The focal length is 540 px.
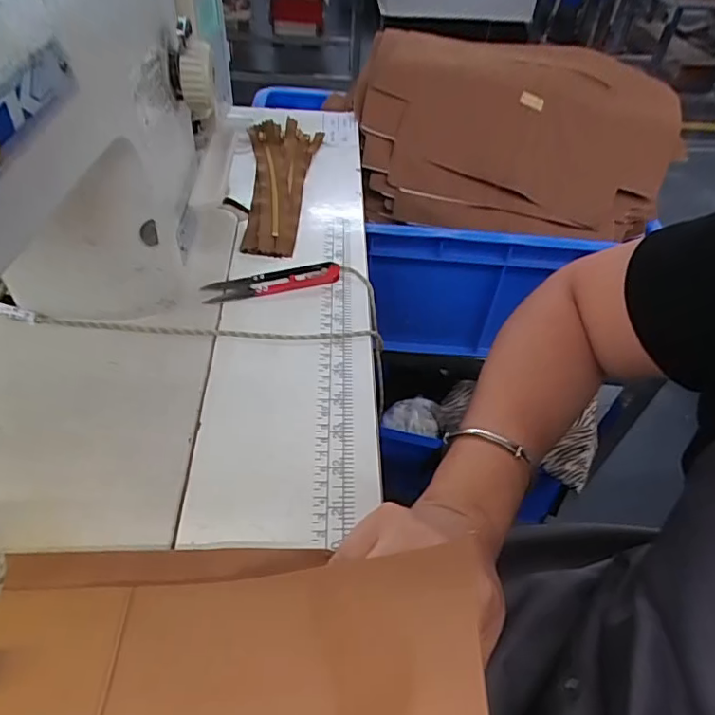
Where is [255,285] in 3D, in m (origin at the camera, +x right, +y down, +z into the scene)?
(-0.078, -0.055, 0.416)

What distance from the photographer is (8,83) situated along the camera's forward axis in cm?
19.5

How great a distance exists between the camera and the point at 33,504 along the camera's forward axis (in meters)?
0.29

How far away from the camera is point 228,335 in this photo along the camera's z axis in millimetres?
383

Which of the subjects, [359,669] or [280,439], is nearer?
[359,669]

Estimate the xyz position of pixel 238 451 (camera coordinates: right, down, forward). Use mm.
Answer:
(-72, 57, 327)

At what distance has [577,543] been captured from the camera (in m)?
0.47

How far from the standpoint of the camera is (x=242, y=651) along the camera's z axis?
0.797ft

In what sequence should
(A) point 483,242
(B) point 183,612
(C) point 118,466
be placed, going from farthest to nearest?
(A) point 483,242, (C) point 118,466, (B) point 183,612

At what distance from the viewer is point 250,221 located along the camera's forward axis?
468 mm

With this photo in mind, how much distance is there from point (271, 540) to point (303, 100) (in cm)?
67.3

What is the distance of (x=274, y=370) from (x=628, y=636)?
0.30m

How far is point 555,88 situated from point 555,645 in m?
0.57

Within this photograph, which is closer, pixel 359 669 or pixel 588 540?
pixel 359 669

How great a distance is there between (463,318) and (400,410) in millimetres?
264

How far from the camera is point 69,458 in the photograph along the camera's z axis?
12.53 inches

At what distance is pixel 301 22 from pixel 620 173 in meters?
1.80

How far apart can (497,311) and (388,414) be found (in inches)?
11.84

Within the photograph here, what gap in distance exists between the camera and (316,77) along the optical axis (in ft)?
5.94

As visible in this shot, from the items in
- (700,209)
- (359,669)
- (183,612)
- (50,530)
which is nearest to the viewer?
(359,669)

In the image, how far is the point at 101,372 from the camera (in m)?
0.36

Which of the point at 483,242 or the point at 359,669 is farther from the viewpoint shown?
the point at 483,242

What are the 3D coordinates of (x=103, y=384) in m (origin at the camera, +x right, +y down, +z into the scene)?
(-0.164, 0.018, 0.352)
